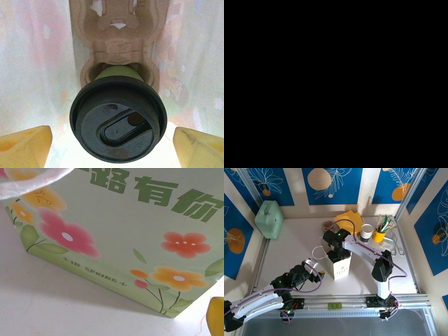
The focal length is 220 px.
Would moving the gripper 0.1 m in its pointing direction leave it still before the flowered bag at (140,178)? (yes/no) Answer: No.
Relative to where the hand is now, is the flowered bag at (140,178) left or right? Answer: right
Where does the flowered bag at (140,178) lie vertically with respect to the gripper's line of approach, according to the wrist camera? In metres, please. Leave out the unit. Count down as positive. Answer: -0.046
